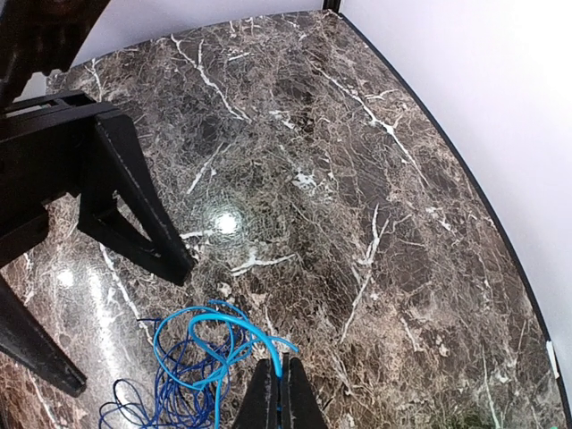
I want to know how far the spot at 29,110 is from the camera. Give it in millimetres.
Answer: About 100 mm.
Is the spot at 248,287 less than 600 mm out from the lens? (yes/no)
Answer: yes
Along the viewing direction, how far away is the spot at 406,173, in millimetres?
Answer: The depth is 385 mm.
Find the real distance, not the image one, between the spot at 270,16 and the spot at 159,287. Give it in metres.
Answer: Just about 0.545 m.
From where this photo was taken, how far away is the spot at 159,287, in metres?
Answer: It's 0.306 m away.
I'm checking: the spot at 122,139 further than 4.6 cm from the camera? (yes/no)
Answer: yes
